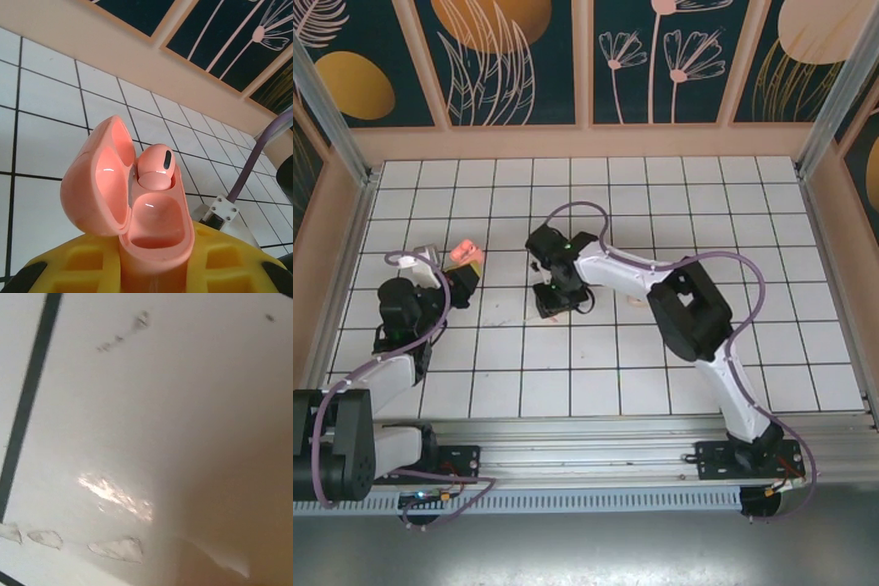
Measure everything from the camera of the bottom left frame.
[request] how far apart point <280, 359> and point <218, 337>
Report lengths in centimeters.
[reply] 1.3 centimeters.
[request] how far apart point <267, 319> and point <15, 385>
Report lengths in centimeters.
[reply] 6.0 centimeters.
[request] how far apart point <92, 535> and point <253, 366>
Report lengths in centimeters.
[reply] 5.8 centimeters.
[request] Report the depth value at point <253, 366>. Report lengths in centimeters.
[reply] 7.7 centimeters.
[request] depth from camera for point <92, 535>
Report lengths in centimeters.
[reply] 10.1 centimeters.
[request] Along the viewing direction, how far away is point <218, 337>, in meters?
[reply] 0.078 meters.
